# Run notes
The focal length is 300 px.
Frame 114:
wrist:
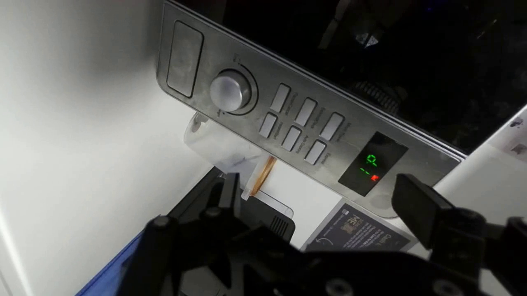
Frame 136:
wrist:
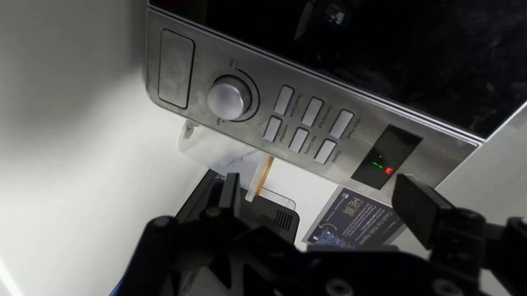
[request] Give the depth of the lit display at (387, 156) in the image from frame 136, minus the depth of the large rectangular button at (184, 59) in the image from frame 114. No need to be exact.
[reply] -0.03 m
